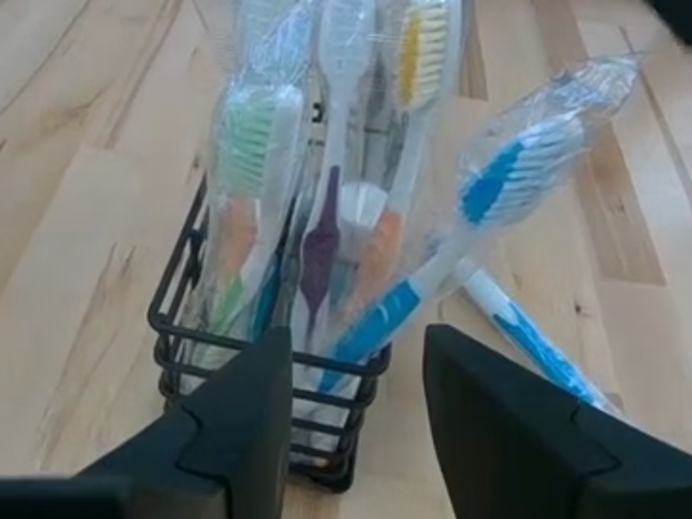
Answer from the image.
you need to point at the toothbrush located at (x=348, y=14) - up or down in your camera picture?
up
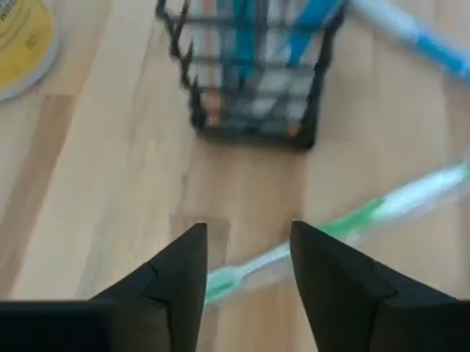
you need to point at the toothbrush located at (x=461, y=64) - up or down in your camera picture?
up
